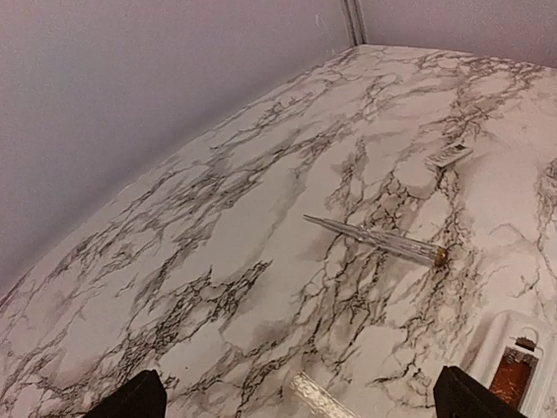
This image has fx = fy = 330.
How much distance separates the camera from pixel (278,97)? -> 22 inches
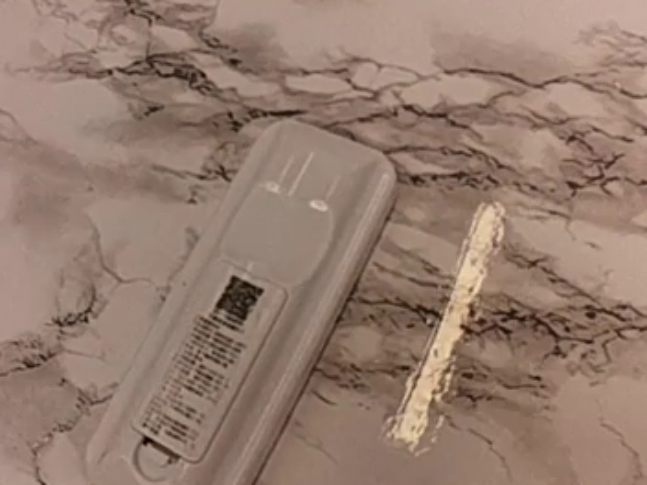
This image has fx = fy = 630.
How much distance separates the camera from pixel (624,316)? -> 7 inches
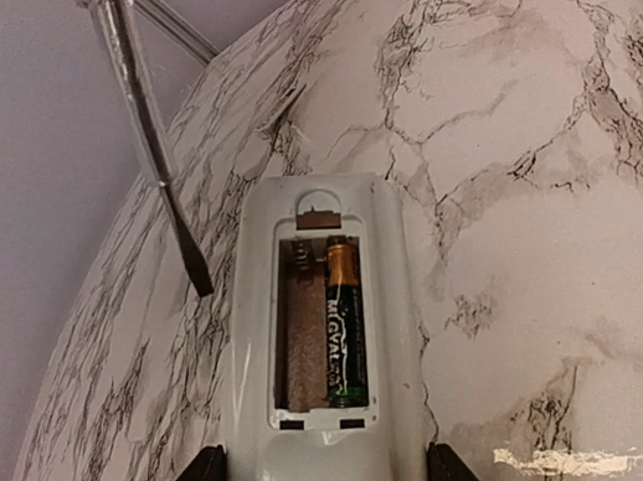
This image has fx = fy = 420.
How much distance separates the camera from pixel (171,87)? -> 28 inches
